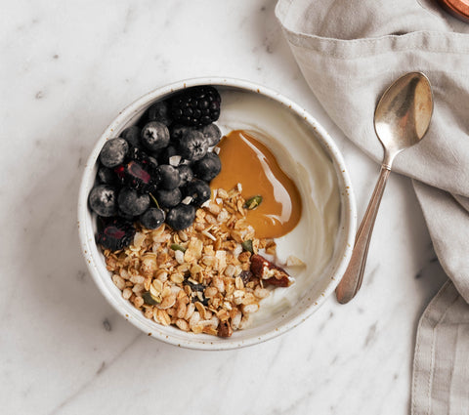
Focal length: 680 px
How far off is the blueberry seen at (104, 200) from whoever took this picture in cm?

33.7

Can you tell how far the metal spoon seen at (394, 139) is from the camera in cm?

38.4

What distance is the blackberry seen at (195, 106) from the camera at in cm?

34.6

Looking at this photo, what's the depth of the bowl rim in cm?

35.4

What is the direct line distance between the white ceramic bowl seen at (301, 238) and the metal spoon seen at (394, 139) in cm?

7.7

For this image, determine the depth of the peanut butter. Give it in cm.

37.4

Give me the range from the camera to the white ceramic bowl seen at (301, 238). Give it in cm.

38.3

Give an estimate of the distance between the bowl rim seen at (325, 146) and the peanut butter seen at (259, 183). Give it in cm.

4.3

